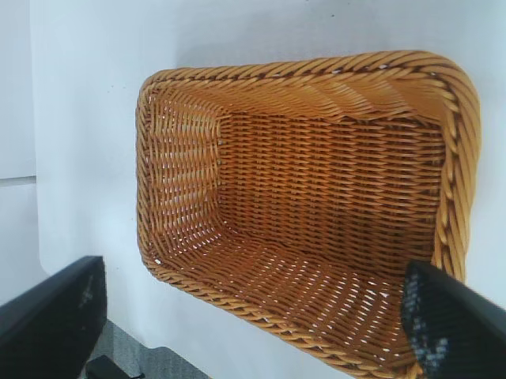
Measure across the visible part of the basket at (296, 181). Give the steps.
Real size ~ 18.7 cm
Edge pixels: (308, 61), (308, 352)
Apparent size = 352 - 61 = 291 px
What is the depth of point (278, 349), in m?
0.406
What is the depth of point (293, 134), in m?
0.352
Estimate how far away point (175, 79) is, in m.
0.331
